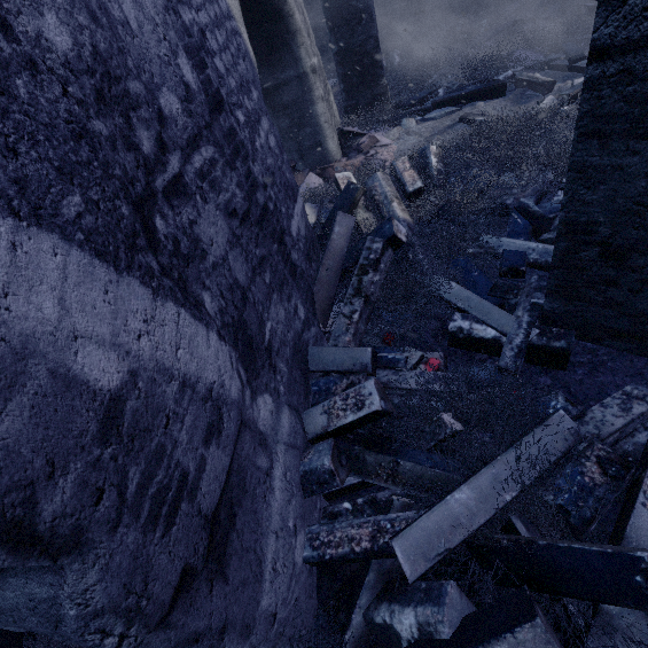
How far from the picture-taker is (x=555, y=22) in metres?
6.63

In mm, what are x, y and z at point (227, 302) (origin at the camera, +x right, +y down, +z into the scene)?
(-494, -114, 1925)

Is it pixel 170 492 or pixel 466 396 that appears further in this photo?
pixel 466 396

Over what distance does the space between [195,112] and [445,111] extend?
19.8ft

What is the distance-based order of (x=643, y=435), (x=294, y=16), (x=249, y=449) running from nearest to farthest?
(x=249, y=449)
(x=643, y=435)
(x=294, y=16)

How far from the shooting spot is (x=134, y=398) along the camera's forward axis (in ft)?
3.66

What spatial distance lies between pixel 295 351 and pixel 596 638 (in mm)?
2127

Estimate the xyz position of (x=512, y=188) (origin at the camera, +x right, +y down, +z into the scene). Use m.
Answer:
(2.14, -1.53, 4.05)

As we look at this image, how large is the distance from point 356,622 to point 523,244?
320 cm

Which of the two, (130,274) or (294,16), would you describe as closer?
(130,274)

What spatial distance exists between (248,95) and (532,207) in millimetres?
2929

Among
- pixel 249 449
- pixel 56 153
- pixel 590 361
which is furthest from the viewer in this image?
pixel 590 361

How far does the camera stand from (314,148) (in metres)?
6.07

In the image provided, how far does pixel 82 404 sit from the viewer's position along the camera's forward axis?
95cm

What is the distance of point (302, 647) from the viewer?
6.10ft

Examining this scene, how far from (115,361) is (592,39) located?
229 centimetres

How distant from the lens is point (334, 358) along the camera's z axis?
288 cm

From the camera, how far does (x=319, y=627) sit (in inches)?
72.4

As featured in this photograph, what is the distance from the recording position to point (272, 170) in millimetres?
2900

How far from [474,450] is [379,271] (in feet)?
5.61

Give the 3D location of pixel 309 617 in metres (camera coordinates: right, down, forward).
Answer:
(-0.07, 1.53, 1.94)

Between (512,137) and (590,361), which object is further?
(512,137)

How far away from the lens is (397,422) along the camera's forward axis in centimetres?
245
